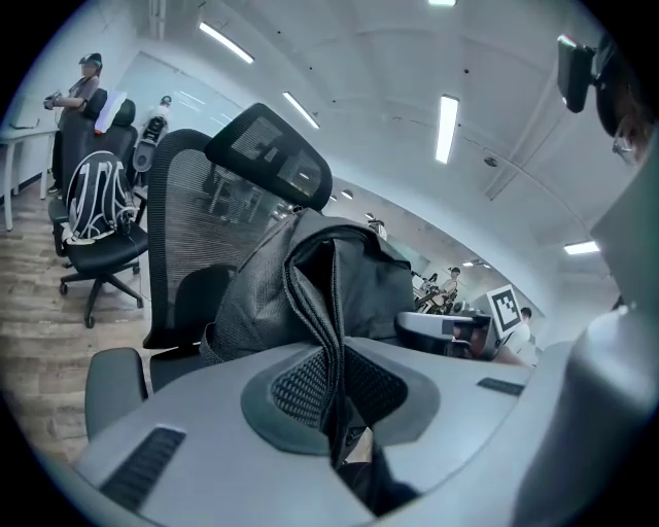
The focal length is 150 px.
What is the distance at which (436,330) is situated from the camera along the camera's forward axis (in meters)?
0.174

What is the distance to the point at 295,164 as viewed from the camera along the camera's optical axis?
1.294 feet

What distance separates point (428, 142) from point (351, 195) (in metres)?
2.780

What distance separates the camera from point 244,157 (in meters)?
0.293

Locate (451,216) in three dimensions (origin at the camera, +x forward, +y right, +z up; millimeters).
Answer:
(2896, 2679, 1036)

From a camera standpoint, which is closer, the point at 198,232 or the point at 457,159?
the point at 198,232

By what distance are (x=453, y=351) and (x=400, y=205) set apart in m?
3.916

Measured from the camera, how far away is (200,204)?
0.272 meters

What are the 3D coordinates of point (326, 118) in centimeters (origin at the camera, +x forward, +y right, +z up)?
(330.4, -12.7, 389.9)

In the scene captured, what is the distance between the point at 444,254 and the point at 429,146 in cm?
289.7

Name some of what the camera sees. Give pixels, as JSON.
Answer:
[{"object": "person", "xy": [83, 89]}, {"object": "backpack", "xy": [98, 207]}]

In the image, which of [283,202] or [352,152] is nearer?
[283,202]

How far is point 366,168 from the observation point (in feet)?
11.986

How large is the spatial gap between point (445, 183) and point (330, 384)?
415.2 centimetres

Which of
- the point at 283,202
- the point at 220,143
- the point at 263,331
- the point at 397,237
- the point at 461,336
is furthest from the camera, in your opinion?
the point at 397,237

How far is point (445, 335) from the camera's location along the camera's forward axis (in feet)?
0.550

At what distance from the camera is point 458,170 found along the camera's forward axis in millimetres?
2516

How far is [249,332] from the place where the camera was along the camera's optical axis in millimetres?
115
